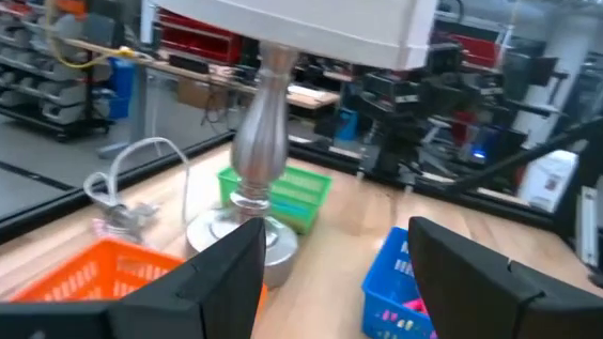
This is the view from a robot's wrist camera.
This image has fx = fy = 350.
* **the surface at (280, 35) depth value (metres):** 0.23
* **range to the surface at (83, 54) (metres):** 2.39
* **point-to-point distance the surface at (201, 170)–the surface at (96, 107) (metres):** 2.53
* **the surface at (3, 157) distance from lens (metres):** 2.09
